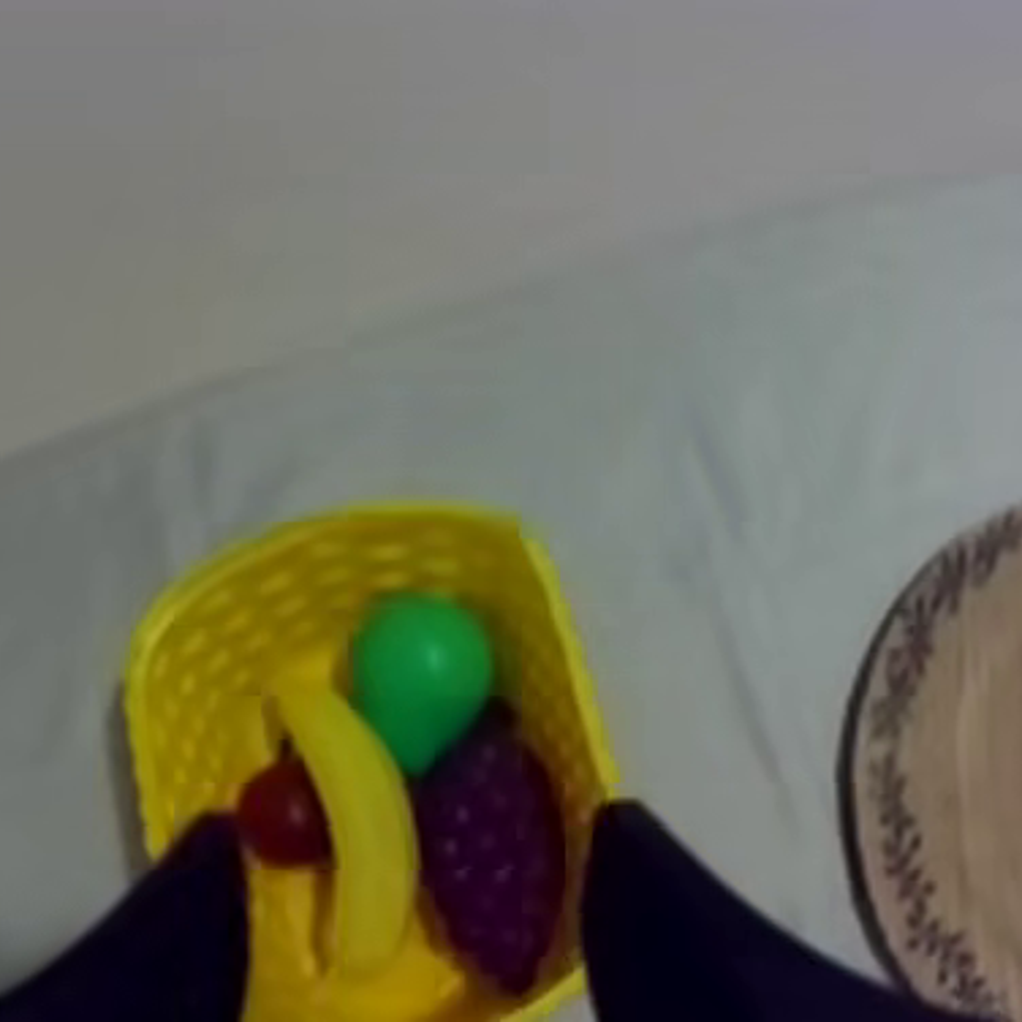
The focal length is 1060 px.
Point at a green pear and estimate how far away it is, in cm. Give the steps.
Location: (419, 678)
Endpoints: (364, 719), (475, 615)
Size in pixels = √((475 - 364)² + (719 - 615)²) = 152 px
Real size ≈ 7.0 cm
Depth = focal length · real size / size in pixels = 1060 · 7.0 / 152 = 48.8 cm
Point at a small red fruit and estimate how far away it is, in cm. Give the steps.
Location: (278, 808)
Endpoints: (266, 771), (294, 868)
Size in pixels = √((294 - 266)² + (868 - 771)²) = 101 px
Real size ≈ 4.8 cm
Depth = focal length · real size / size in pixels = 1060 · 4.8 / 101 = 50.4 cm
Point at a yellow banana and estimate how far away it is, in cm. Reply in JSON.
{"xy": [351, 819], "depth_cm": 45.6}
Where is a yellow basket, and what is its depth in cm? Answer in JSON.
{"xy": [191, 680], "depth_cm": 46.2}
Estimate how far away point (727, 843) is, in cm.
47.0
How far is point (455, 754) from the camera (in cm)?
47.5
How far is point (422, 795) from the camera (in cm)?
47.3
